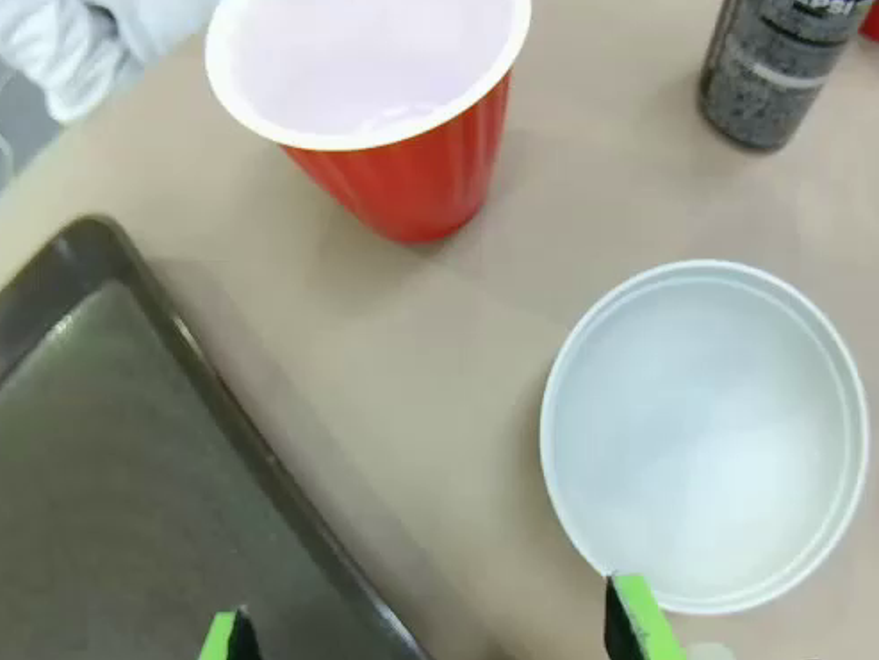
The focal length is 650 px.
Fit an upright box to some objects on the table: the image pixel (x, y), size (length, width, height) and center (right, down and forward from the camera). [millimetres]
white plastic bowl: [705, 425], [113, 110, 46], [92, 37, 212] mm

